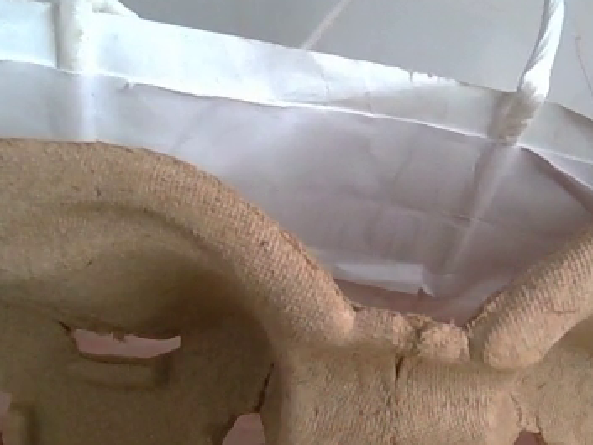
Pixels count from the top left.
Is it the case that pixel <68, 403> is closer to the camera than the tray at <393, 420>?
No.
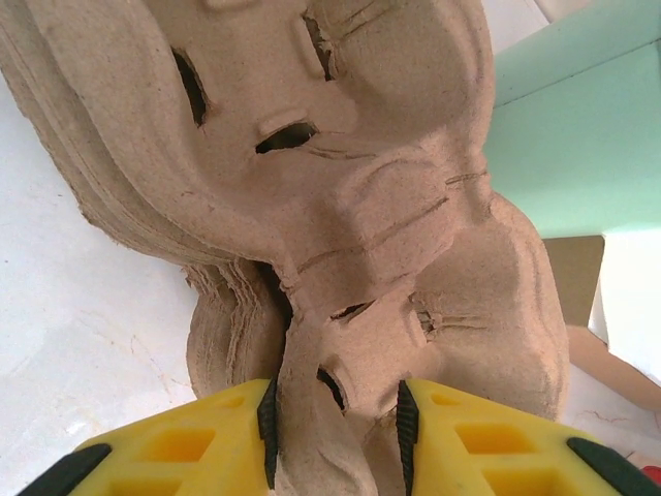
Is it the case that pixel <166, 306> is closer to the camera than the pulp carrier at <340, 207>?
No.
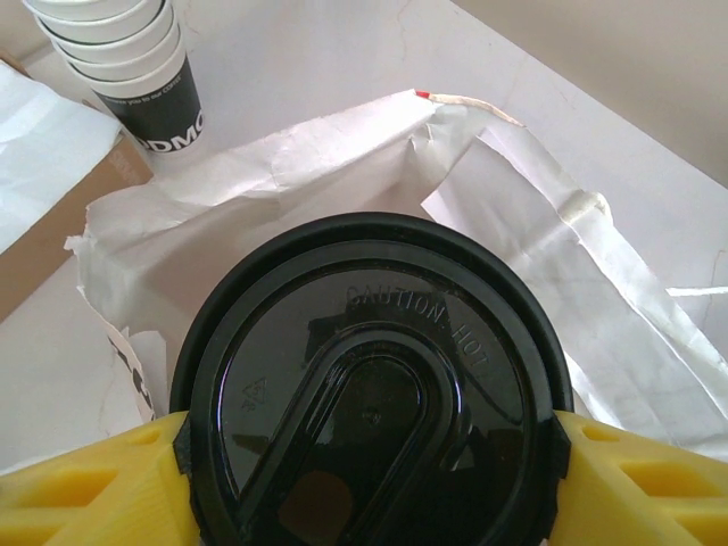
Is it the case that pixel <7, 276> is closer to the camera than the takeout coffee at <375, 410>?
No.
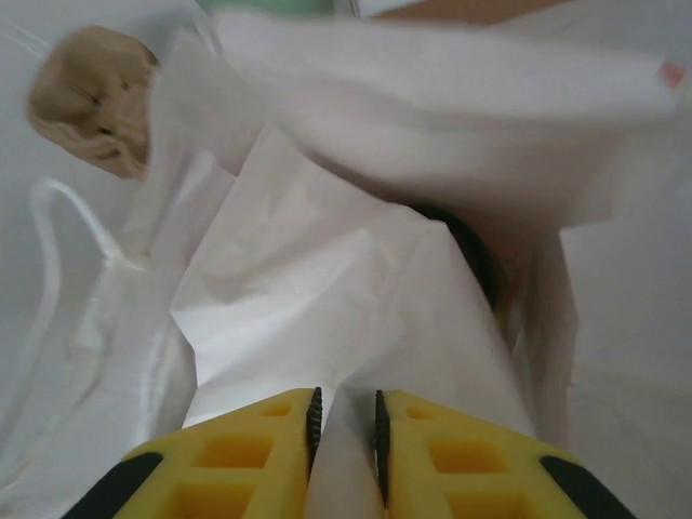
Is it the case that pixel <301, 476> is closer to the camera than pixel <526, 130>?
Yes.
